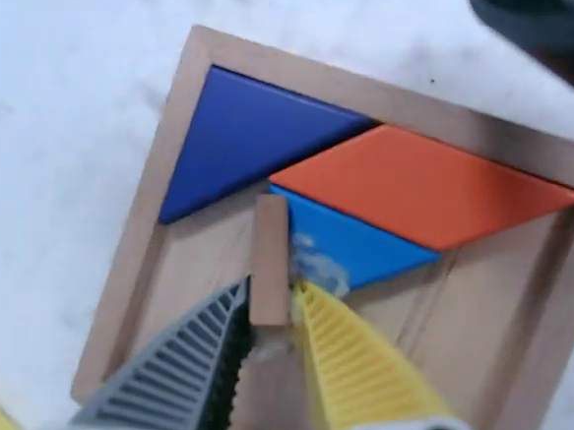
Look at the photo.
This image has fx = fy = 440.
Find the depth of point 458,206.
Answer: 4.3 inches
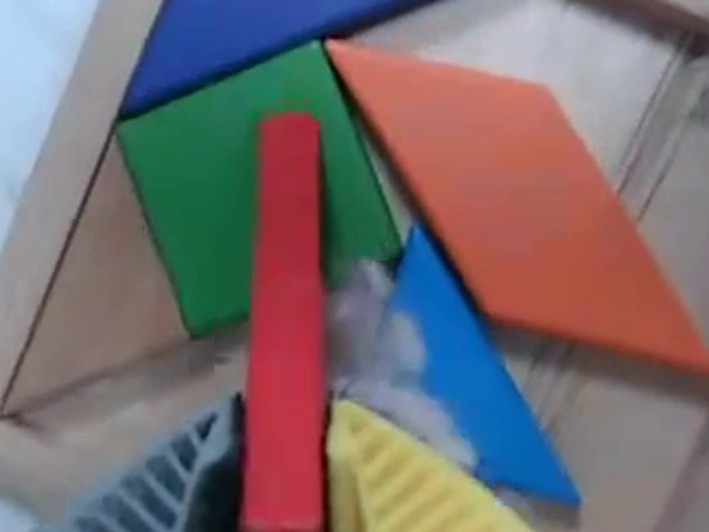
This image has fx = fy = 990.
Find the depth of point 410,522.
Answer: 4.1 inches
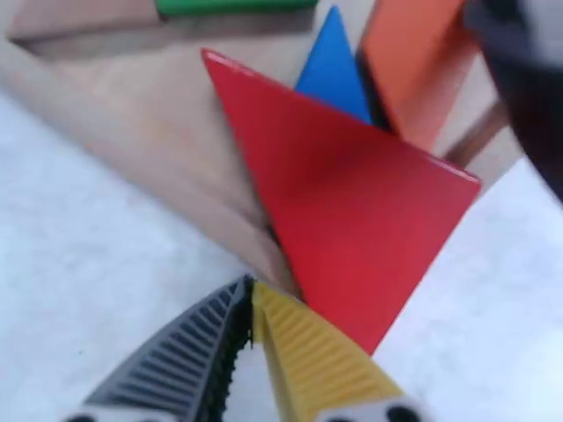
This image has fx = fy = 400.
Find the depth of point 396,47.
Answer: 3.8 inches
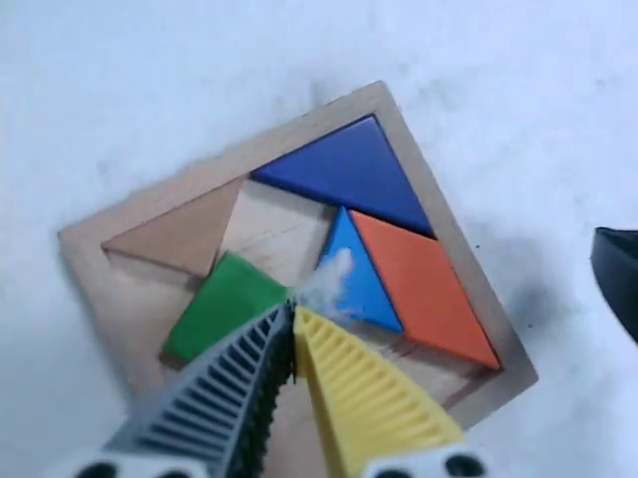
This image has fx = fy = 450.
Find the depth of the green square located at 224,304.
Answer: 5.9 inches
